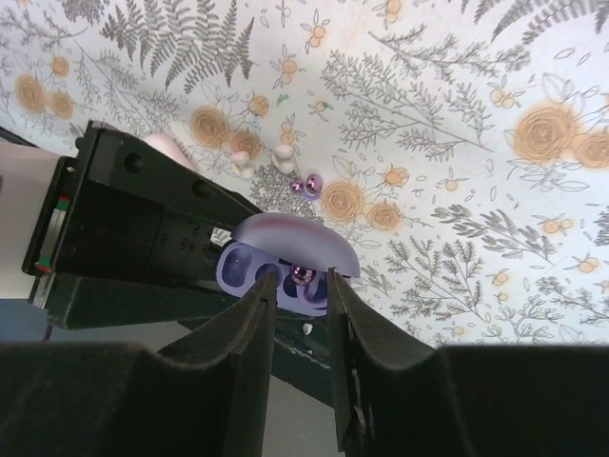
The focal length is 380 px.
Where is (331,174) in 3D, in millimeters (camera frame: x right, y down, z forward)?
(25, -54, 347)

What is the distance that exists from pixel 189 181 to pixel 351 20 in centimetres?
21.4

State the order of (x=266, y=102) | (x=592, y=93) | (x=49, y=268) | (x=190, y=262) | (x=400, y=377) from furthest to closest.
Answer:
(x=266, y=102) → (x=592, y=93) → (x=190, y=262) → (x=49, y=268) → (x=400, y=377)

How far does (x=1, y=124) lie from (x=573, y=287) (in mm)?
623

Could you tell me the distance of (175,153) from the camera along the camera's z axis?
1.198 ft

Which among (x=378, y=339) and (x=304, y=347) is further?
(x=304, y=347)

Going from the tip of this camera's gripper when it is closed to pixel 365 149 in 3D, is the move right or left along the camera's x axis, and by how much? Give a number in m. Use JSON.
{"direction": "right", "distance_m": 0.055}

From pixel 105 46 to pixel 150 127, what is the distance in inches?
3.35

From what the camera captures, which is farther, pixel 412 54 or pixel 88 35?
pixel 88 35

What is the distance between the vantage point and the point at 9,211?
136mm

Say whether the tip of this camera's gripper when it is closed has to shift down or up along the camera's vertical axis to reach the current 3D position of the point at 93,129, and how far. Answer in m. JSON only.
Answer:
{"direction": "up", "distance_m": 0.060}

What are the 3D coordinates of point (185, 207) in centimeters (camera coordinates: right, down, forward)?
(-5.4, -1.1, 16.8)

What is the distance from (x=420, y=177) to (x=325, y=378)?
25.7 centimetres

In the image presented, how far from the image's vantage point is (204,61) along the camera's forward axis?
0.340 metres

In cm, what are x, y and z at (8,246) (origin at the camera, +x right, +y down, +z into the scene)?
(-11.2, 0.5, 13.9)

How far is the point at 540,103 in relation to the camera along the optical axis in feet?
0.927

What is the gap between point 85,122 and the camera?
39.7 cm

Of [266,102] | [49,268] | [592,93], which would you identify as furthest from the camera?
[266,102]

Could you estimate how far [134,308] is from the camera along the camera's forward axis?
0.158 metres

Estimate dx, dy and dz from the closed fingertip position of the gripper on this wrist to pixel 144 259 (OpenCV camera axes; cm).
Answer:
(-7.8, -0.6, 3.5)

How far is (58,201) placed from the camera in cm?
14.8

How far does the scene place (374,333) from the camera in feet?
0.284

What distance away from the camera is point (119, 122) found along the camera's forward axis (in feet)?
1.267

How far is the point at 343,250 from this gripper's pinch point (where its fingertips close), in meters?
0.028

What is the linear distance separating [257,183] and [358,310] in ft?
0.931

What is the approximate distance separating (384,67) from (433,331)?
25.6 cm

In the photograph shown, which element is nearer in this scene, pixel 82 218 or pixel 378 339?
pixel 378 339
